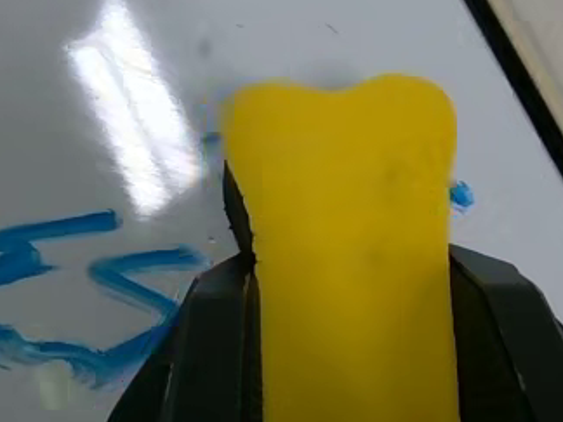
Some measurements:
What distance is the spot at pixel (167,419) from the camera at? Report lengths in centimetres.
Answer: Depth: 6.5 centimetres.
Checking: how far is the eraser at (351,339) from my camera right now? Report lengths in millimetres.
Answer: Depth: 82 millimetres.
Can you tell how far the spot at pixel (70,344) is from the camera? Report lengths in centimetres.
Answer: It's about 9.8 centimetres away.
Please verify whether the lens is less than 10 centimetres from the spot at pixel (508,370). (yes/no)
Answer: yes
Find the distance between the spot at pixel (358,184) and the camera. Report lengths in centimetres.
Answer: I'd say 8.8 centimetres.
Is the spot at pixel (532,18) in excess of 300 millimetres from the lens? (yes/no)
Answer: no
